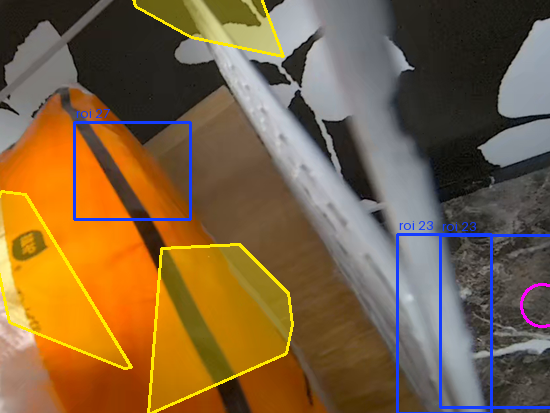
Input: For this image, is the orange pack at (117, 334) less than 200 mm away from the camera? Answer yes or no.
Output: Yes.
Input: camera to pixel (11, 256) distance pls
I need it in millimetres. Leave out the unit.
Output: 122
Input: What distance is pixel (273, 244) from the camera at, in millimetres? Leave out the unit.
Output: 171
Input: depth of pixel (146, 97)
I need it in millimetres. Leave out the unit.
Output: 372
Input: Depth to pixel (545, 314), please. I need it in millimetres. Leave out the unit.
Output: 387
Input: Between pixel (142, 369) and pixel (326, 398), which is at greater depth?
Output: pixel (326, 398)
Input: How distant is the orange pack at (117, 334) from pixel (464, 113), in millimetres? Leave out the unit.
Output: 399
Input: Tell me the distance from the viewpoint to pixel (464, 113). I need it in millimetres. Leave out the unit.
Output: 440
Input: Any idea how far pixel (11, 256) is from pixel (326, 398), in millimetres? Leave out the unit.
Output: 101
